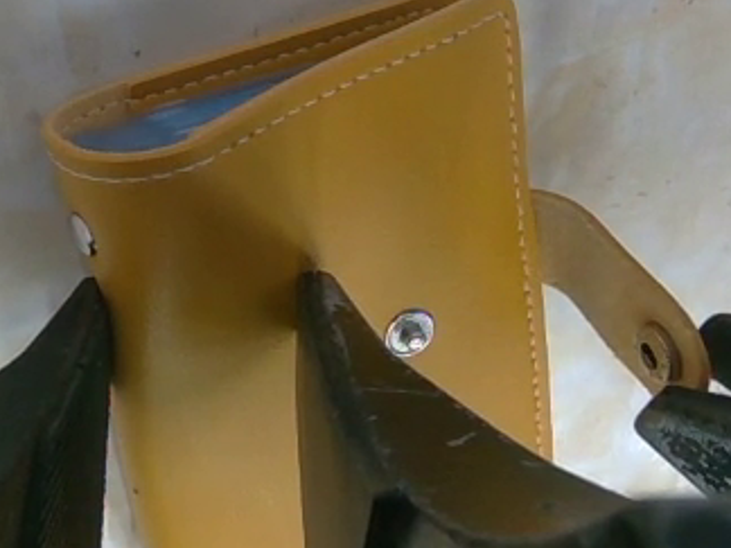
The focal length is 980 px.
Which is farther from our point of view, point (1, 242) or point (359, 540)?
point (1, 242)

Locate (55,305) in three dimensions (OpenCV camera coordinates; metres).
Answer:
(-0.049, 0.005, 0.149)

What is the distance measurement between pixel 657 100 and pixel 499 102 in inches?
2.22

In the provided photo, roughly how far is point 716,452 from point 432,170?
5.6 centimetres

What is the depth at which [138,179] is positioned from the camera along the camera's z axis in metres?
0.120

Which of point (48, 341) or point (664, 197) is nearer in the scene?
point (48, 341)

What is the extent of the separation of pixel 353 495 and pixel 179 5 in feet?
0.262

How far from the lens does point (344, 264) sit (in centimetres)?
14.9

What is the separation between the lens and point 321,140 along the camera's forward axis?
0.439ft

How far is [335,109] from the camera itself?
13.3cm

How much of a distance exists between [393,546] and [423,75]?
86 millimetres

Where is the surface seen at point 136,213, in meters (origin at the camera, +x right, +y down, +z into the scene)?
(-0.030, -0.008, 0.122)

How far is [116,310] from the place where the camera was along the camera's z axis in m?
0.133

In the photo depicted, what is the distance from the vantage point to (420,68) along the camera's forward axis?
0.457 feet

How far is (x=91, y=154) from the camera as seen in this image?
11.8 cm

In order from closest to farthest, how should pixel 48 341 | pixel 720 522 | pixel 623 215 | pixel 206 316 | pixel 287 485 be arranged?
pixel 720 522 → pixel 48 341 → pixel 206 316 → pixel 287 485 → pixel 623 215

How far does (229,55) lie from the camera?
0.141 meters

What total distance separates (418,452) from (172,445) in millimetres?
74

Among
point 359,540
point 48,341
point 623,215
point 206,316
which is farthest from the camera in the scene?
point 623,215

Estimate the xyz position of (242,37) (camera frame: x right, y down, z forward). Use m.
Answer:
(-0.019, -0.036, 0.143)

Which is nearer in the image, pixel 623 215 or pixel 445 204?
pixel 445 204

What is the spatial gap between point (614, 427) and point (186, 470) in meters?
0.124

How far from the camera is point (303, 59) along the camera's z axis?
0.143m
